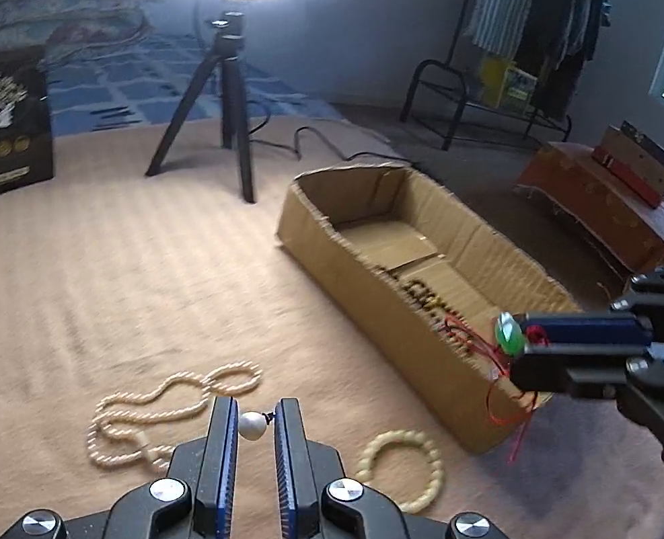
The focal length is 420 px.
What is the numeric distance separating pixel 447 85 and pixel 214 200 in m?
2.02

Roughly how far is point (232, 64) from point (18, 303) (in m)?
0.30

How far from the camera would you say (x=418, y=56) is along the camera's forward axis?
208.1 centimetres

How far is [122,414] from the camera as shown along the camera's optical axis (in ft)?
0.67

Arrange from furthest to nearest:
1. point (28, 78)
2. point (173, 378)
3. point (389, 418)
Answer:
point (28, 78) > point (389, 418) > point (173, 378)

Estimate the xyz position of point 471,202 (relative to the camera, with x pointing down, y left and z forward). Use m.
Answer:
(-0.248, -0.517, 1.455)

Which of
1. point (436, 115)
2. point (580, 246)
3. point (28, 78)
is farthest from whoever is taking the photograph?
point (436, 115)

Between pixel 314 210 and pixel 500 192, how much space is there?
1.57m

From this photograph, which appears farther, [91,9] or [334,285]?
[91,9]

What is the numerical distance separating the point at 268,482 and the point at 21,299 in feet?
0.72

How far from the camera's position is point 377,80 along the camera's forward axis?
2.06 metres

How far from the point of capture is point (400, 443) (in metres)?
0.25

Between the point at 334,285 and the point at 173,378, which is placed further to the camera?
the point at 334,285

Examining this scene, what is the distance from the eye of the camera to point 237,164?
48.5cm

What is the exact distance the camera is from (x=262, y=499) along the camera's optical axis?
194mm

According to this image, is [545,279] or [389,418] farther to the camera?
[545,279]

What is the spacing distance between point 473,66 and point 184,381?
2.25m

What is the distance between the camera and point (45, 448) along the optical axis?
17.1cm

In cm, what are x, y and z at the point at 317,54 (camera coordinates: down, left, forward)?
(-102.0, 2.9, 177.9)

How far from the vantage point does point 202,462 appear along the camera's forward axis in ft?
0.27

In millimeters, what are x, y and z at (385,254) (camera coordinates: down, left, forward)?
(-15, -51, 393)

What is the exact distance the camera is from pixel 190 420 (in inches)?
8.56

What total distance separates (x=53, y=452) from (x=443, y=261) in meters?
0.38
